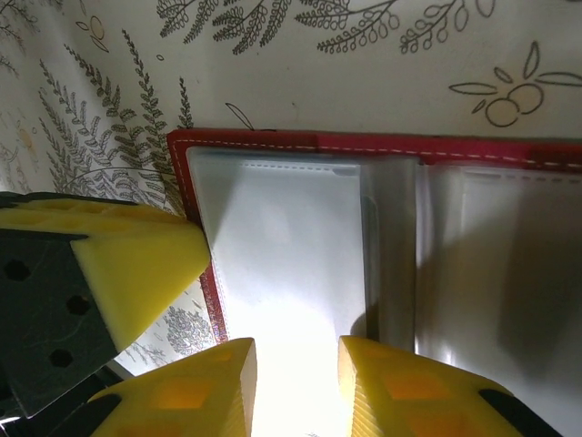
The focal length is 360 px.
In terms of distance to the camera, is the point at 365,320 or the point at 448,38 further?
the point at 365,320

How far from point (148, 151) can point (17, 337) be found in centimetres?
7.2

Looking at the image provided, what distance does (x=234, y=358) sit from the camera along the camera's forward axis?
0.08 metres

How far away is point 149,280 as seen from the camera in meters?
0.11

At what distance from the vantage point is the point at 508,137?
6.2 centimetres

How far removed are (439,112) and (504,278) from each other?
0.117 ft

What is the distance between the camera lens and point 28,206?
11.9cm

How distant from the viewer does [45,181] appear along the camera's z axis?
0.22m

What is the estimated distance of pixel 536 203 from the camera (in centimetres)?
6.3

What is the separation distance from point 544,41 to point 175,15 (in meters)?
0.09

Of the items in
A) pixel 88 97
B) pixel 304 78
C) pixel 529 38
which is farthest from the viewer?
pixel 88 97

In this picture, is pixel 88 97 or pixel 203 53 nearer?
pixel 203 53

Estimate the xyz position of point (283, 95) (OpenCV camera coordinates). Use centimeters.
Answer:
(-0.3, -3.0, 8.7)

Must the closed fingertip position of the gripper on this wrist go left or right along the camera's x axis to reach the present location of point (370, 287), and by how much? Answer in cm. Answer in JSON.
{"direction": "right", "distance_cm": 1.8}

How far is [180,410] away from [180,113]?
87 millimetres

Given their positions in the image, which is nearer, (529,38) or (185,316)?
(529,38)

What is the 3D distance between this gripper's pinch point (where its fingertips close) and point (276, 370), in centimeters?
4.8

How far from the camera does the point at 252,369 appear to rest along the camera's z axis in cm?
8.5

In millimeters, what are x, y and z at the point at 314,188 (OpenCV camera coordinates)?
(5, -7, 89)

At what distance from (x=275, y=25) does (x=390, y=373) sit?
7.9 cm

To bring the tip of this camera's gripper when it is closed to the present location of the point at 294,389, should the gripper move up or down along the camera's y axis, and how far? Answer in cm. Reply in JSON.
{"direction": "down", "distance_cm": 2.9}

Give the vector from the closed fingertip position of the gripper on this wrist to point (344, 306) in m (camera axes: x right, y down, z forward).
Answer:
(0.013, -0.011, 0.005)

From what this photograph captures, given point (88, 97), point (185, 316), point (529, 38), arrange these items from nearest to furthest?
point (529, 38), point (88, 97), point (185, 316)

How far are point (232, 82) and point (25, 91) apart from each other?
149 millimetres

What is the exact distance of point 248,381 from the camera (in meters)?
0.08

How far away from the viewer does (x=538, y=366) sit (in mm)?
74

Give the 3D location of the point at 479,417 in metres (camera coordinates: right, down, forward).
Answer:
(0.029, 0.032, 0.056)
